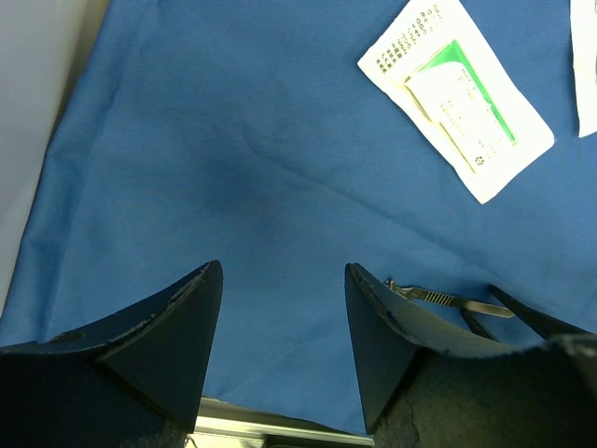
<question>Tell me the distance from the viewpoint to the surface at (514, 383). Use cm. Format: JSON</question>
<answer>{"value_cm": 4.0}</answer>
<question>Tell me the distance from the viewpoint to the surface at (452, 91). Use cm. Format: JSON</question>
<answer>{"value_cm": 21.4}</answer>
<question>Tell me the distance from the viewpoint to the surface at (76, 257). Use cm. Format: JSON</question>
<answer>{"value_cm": 20.9}</answer>
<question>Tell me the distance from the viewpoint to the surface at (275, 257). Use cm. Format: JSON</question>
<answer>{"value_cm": 24.3}</answer>
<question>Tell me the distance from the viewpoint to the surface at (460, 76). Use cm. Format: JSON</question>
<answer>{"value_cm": 21.1}</answer>
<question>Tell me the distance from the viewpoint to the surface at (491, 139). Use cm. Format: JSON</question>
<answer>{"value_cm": 22.9}</answer>
